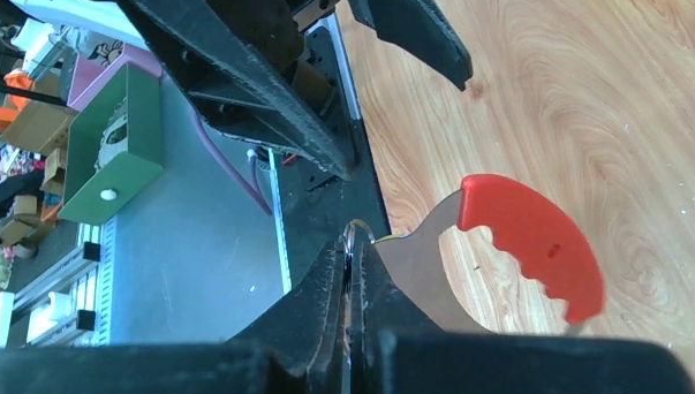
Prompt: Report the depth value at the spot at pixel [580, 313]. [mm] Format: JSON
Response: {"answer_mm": 227}

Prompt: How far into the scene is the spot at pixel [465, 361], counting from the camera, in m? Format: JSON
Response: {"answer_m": 0.033}

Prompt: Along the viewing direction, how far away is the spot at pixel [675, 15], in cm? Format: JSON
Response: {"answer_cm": 33.9}

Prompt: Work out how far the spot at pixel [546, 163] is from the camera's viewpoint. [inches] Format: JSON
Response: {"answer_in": 14.4}

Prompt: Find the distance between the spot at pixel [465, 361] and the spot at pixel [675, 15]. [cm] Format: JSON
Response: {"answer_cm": 40.1}

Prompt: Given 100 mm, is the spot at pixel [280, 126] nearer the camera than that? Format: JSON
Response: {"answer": false}

